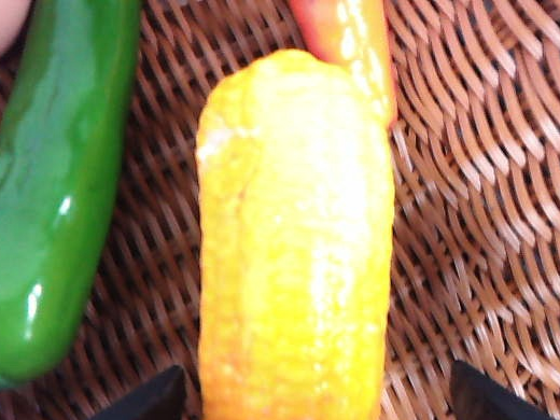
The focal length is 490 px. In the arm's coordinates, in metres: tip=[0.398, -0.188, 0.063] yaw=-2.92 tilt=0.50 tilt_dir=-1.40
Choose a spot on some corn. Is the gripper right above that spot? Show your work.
Corn: at (295, 292)
Going straight down, the gripper lands at: (323, 376)
Error right in the image ≈ -0.007 m
Error up in the image ≈ 0.020 m
Image right, in the arm's axes = (cos(yaw), sin(yaw)) = (cos(-2.92), sin(-2.92)) = (-0.976, -0.220)
Image up, in the arm's axes = (-sin(yaw), cos(yaw)) = (0.220, -0.976)
Move = error right × image right + error up × image up = -0.007 × (-0.976, -0.220) + 0.020 × (0.220, -0.976) = (0.011, -0.018) m
Goal = tip + move = (0.398, -0.188) + (0.011, -0.018) = (0.409, -0.206) m
Distance to move = √(0.011² + (-0.018)²) = 0.021 m
Lined up (within 0.02 m)? 0.021 ≥ 0.02, so no
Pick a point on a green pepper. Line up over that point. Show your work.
Green pepper: at (41, 215)
Going straight down, the gripper lands at: (323, 376)
Error right in the image ≈ -0.068 m
Error up in the image ≈ 0.040 m
Image right, in the arm's axes = (cos(yaw), sin(yaw)) = (cos(-2.92), sin(-2.92)) = (-0.976, -0.220)
Image up, in the arm's axes = (-sin(yaw), cos(yaw)) = (0.220, -0.976)
Move = error right × image right + error up × image up = -0.068 × (-0.976, -0.220) + 0.040 × (0.220, -0.976) = (0.075, -0.024) m
Goal = tip + move = (0.398, -0.188) + (0.075, -0.024) = (0.473, -0.212) m
Distance to move = √(0.075² + (-0.024)²) = 0.079 m
Lined up before moving (within 0.02 m)? 0.079 ≥ 0.02, so no
